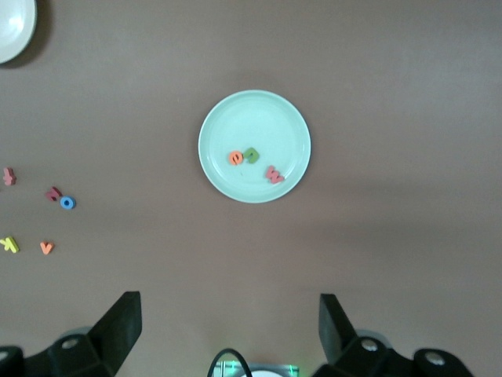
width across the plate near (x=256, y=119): 0.20 m
